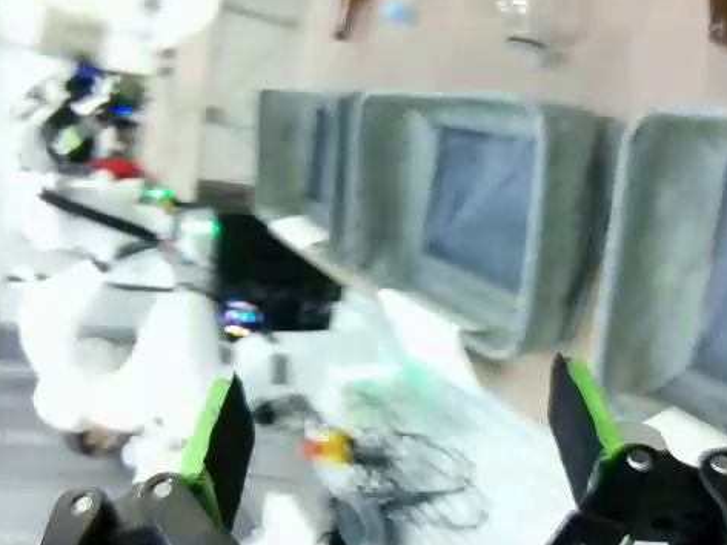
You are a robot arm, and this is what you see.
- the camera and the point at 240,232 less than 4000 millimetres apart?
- yes
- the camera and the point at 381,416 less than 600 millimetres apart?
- no
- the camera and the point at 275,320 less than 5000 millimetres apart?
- yes
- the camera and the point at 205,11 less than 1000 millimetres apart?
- no
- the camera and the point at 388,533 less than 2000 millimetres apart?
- yes
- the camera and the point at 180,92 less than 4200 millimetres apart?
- yes
